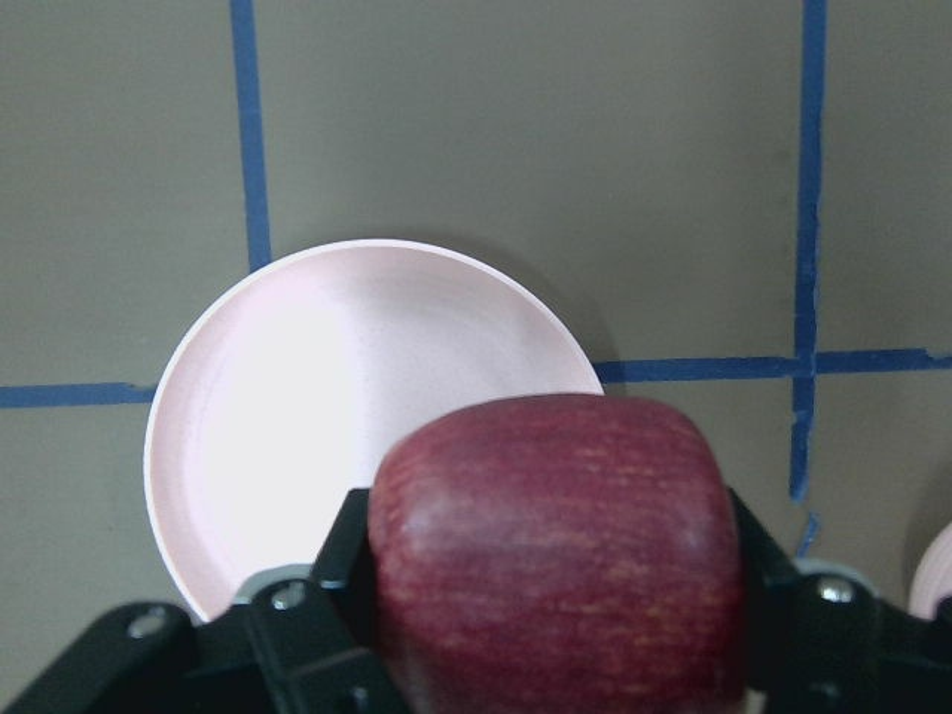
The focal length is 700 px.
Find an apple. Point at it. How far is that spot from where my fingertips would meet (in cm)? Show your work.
Where the fingertips would meet: at (538, 523), depth ≈ 15.9 cm
Apple: at (554, 534), depth ≈ 11.2 cm
Ahead = object depth - fingertip depth = 11.2 - 15.9 = -4.7 cm
Right of the fingertips ≈ -0.1 cm
Down from the fingertips ≈ -1.0 cm
Straight-line distance = √(ahead² + right² + down²) = √((-4.7)² + (-0.1)² + (-1.0)²) = 4.8 cm
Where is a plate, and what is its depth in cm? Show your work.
Pixel: (348, 342)
Opposite edges: (146, 496), (515, 281)
Size in pixels = √((515 - 146)² + (496 - 281)²) = 427 px
Real size ≈ 17.9 cm
Depth = focal length · real size / size in pixels = 700 · 17.9 / 427 = 29.3 cm
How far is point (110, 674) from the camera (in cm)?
9.0
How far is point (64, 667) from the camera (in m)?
0.095
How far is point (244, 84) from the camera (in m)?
0.300
